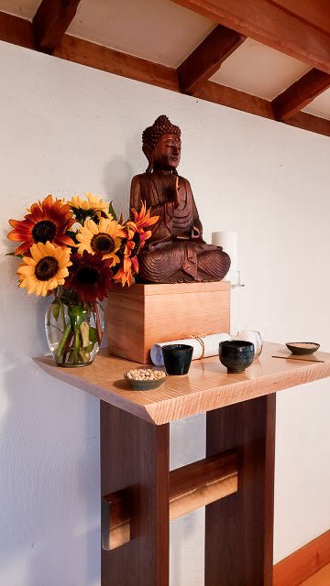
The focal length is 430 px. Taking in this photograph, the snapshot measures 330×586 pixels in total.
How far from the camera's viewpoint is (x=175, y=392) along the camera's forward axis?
83cm

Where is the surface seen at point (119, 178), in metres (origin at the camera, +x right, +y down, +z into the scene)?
(-0.14, -0.36, 1.34)

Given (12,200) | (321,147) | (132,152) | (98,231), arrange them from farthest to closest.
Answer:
(321,147) > (132,152) > (12,200) > (98,231)

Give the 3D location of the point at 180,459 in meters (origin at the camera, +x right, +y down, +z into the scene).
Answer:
(0.05, 0.60, 1.53)

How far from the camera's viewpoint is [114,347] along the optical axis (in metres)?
1.14

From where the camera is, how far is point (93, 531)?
131 centimetres

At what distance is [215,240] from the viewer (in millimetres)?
1369

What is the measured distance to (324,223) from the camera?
2041 millimetres

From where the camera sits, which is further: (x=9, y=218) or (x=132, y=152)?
(x=132, y=152)

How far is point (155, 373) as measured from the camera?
88 cm

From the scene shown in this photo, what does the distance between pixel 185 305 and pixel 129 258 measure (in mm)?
217

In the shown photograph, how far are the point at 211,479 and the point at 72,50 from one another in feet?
4.27

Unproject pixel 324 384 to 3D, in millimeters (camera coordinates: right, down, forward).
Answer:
(772, 443, 2078)

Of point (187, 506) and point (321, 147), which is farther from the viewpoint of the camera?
point (321, 147)

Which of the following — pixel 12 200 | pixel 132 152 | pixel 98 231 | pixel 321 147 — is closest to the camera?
pixel 98 231

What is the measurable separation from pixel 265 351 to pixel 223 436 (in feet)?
1.14

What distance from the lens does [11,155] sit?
1139mm

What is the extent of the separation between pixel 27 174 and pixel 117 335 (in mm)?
504

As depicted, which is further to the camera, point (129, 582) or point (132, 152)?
point (132, 152)

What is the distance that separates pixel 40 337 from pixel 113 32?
91 centimetres

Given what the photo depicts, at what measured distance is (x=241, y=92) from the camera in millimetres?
1651

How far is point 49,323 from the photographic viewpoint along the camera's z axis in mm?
1043

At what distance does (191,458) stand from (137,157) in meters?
1.07
